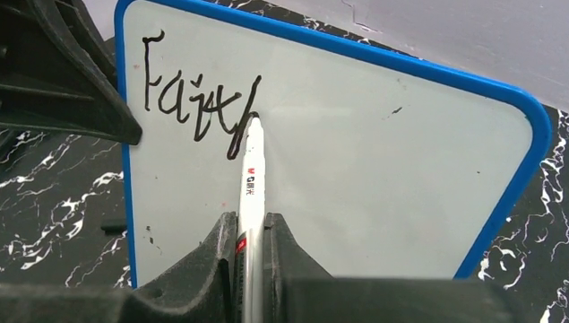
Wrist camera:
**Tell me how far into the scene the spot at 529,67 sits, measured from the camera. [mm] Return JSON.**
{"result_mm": 612}

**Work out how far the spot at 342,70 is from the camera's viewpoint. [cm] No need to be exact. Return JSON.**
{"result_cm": 17}

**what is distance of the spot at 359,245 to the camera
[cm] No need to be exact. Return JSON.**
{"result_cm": 21}

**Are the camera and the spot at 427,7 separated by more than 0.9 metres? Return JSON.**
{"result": false}

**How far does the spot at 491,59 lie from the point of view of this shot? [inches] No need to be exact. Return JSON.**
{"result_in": 25}

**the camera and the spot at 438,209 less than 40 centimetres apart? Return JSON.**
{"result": true}

